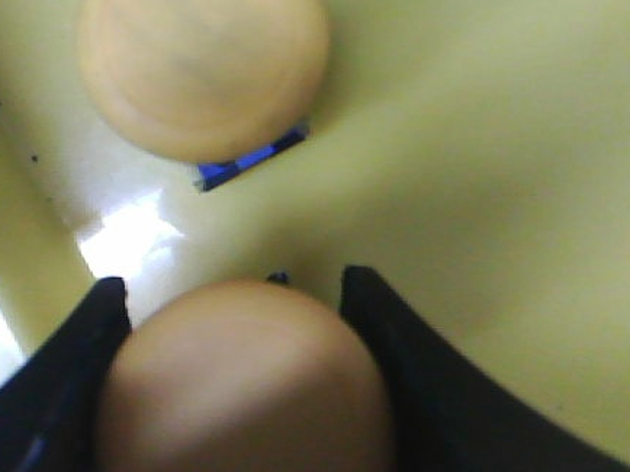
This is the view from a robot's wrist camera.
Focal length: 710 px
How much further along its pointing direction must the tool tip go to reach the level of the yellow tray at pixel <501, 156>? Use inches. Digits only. 2.7
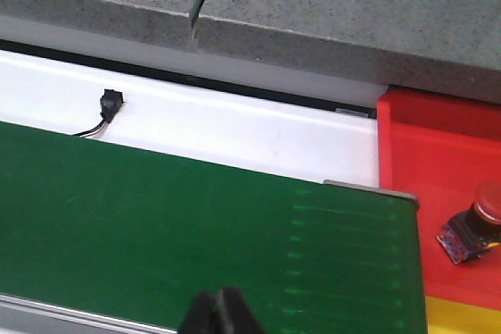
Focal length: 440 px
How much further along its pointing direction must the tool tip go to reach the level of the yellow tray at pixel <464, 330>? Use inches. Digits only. 8.2
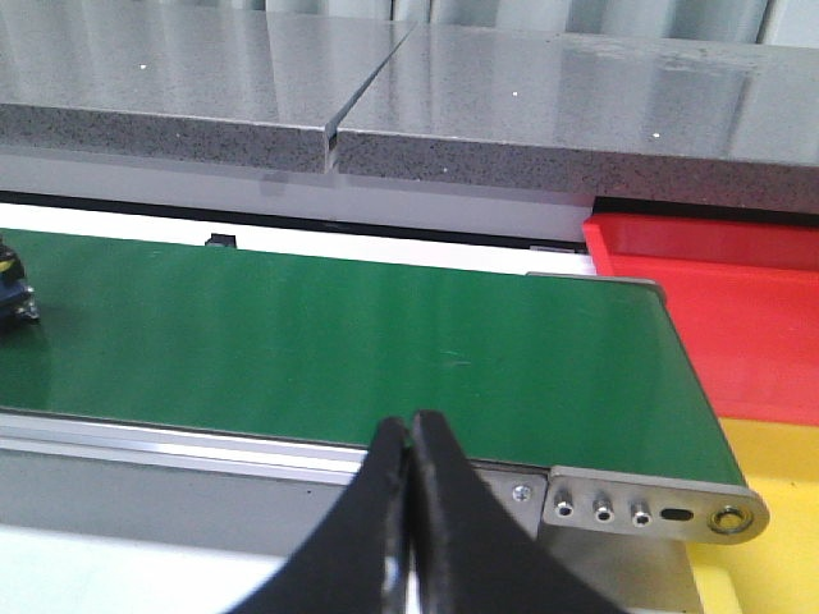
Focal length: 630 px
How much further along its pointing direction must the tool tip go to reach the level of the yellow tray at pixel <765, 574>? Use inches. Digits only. 4.8
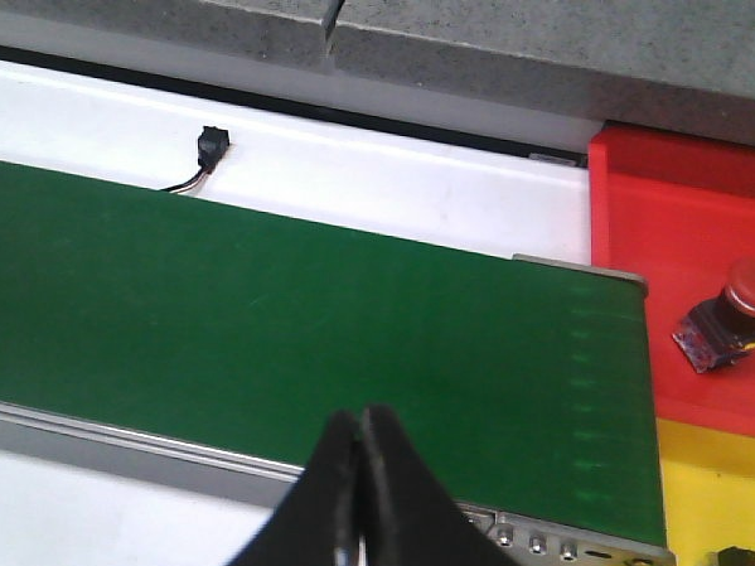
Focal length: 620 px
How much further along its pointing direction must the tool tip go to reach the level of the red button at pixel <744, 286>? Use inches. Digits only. 9.3
